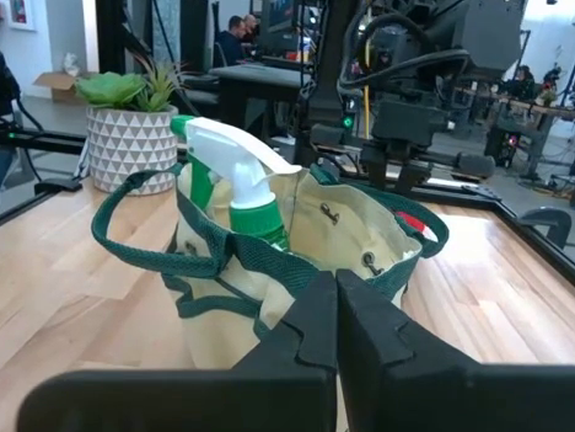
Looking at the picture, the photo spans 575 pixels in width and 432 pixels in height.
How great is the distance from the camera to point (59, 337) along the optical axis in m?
0.32

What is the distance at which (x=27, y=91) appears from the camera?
5264 mm

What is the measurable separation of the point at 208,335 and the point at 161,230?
0.32m

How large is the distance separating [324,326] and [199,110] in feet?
3.97

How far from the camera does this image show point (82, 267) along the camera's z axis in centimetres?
41.5

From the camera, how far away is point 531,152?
4870 mm

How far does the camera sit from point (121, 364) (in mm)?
302

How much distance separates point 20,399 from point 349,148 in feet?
1.14

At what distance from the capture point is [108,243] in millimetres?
234

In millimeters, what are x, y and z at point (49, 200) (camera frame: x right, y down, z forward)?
(-332, -22, 560)

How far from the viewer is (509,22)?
32.2 centimetres

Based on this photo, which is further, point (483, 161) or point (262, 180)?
point (483, 161)

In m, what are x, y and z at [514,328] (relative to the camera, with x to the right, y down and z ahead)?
(0.237, 0.117, 0.407)

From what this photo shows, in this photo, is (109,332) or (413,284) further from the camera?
(413,284)

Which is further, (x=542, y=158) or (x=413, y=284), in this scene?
(x=542, y=158)

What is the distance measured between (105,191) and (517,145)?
18.692 feet

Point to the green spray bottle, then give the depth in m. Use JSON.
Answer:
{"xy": [236, 180], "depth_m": 0.228}

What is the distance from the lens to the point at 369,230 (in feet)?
0.87
